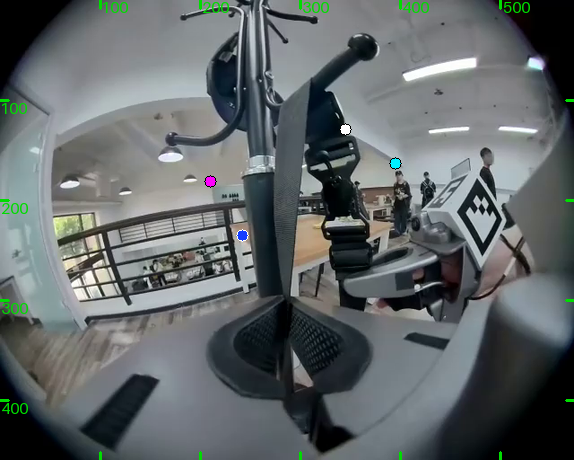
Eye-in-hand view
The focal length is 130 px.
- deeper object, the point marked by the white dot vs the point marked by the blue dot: The point marked by the white dot.
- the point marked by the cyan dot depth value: 12 feet.
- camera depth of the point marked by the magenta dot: 20 feet.
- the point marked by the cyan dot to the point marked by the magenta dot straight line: 26 feet.
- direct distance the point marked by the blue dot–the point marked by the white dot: 8 feet.
